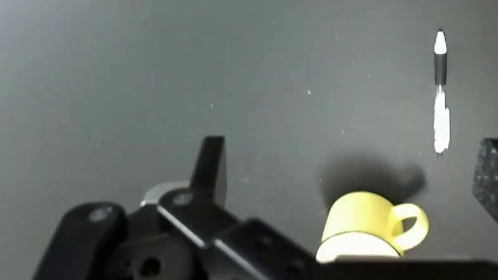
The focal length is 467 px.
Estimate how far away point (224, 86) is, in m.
0.54
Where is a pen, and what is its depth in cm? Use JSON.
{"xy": [441, 72], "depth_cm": 46.9}
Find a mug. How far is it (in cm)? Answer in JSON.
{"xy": [362, 212], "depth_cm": 50.8}
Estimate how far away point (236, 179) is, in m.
0.59
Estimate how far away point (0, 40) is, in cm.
60.9
